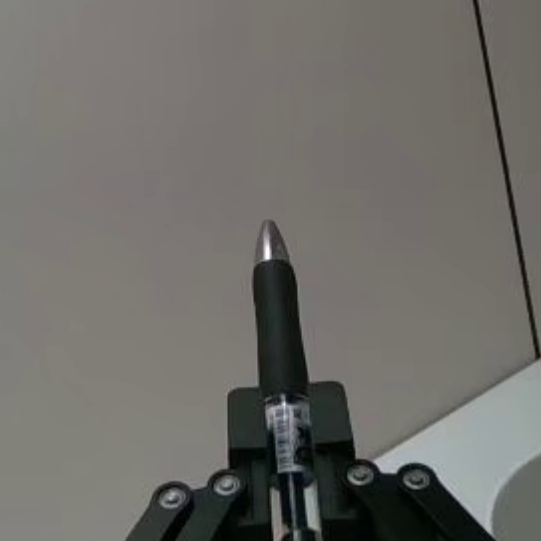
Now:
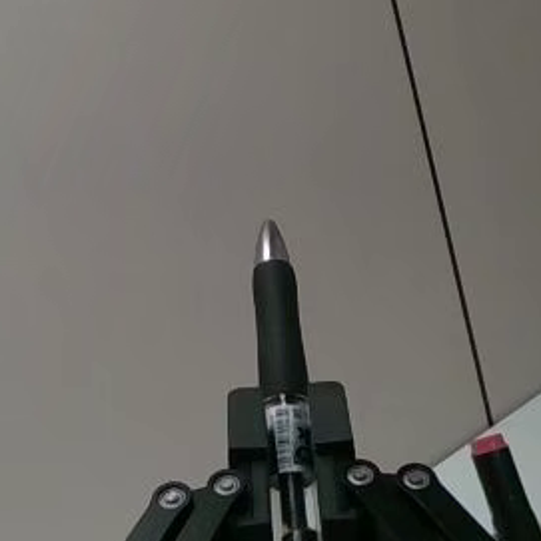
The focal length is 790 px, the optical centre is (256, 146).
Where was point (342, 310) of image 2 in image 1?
[396, 230]
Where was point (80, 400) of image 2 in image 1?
[129, 306]
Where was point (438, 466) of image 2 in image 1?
[487, 393]
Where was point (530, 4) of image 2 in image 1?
out of view
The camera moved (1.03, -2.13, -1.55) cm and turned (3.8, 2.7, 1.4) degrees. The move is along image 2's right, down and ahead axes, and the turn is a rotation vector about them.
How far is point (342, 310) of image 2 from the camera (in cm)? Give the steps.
Match in image 1: (396, 230)
Lens distortion: small
Corrected for the turn = (396, 230) rotated by (-3.8, -2.7, -1.4) degrees = (362, 280)
Disparity in y = 280 − 310 = -30 px
Pixels from centre = 280 − 146 = 134 px
Depth = (focal length × move down − pixels from centre × move ahead) / disparity = (790 × (-2.13) − 134 × (-1.55)) / (-30) = (-1682.7 − (-207.7)) / (-30) = -1475 / (-30) = 49.2 cm
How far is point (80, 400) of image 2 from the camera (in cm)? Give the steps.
Match in image 1: (129, 306)
Lens distortion: small
Corrected for the turn = (129, 306) rotated by (-3.8, -2.7, -1.4) degrees = (93, 367)
Disparity in y = 367 − 400 = -33 px
Pixels from centre = 367 − 146 = 221 px
Depth = (focal length × move down − pixels from centre × move ahead) / disparity = (790 × (-2.13) − 221 × (-1.55)) / (-33) = (-1682.7 − (-342.55)) / (-33) = -1340.15 / (-33) = 40.6 cm
